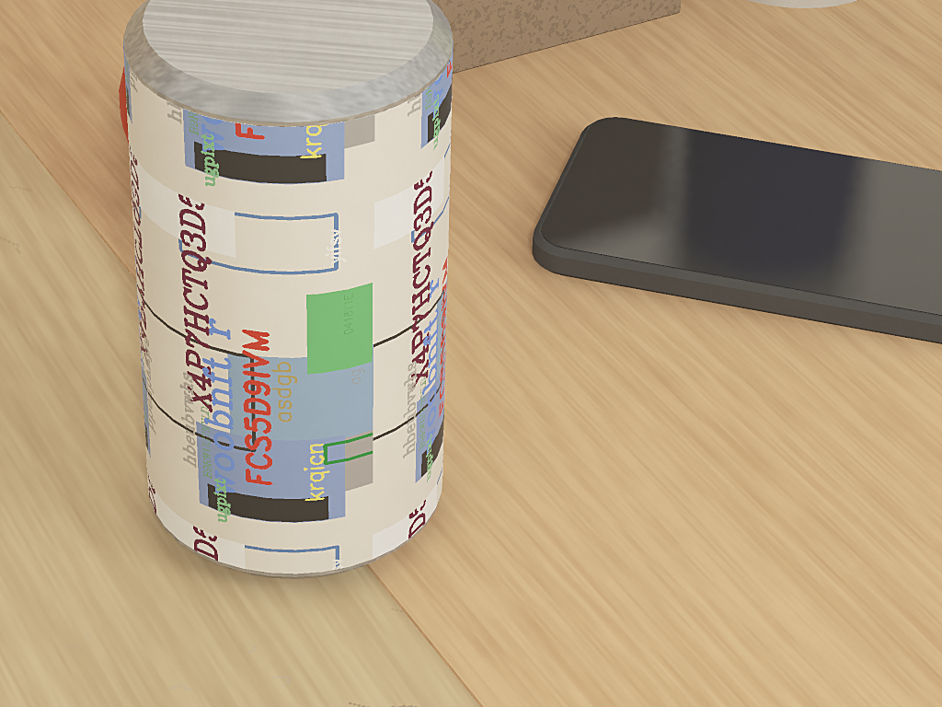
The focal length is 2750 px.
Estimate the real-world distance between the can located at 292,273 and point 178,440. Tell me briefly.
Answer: Approximately 5.7 centimeters.
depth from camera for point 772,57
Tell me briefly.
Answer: Depth: 78.7 centimeters.
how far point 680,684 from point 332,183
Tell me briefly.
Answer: About 13.0 centimeters, straight-line.
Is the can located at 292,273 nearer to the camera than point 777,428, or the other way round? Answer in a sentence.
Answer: The can located at 292,273 is closer to the camera.
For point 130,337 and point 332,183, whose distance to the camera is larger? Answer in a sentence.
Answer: Point 130,337 is more distant.
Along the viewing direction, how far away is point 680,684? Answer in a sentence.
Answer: The camera is 57.4 centimeters from point 680,684.
